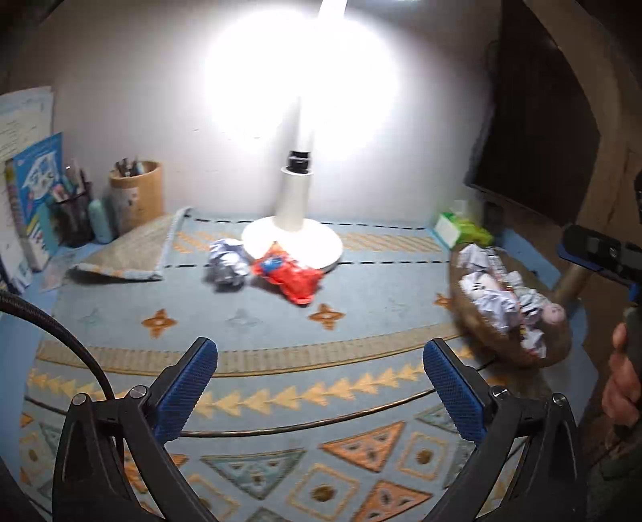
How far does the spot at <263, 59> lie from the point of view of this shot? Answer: 26.8 cm
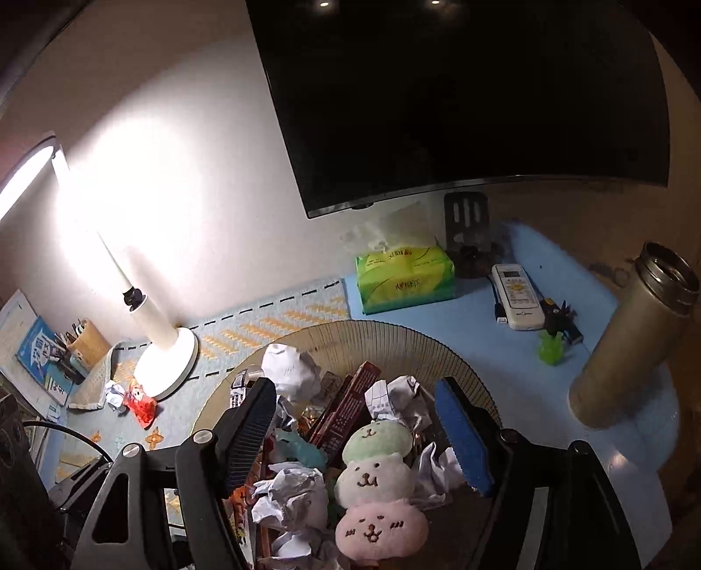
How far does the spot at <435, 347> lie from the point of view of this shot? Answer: 23.5 cm
